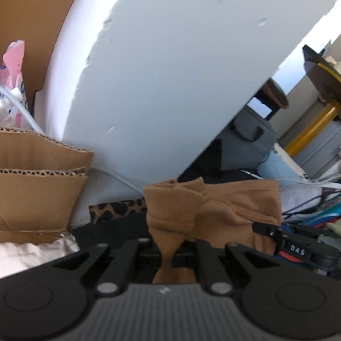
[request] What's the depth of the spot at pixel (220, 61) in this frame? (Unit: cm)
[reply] Close to 19.8 cm.
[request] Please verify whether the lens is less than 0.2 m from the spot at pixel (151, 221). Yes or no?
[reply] Yes
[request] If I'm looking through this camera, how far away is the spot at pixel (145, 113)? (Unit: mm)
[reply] The spot at pixel (145, 113) sits about 216 mm away.
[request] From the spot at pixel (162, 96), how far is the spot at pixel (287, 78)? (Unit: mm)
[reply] Straight line: 1986 mm.
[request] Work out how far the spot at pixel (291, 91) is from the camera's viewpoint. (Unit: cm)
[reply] I'd estimate 156.7 cm.
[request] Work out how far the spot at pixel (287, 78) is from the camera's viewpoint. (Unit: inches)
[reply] Maybe 60.5 in.
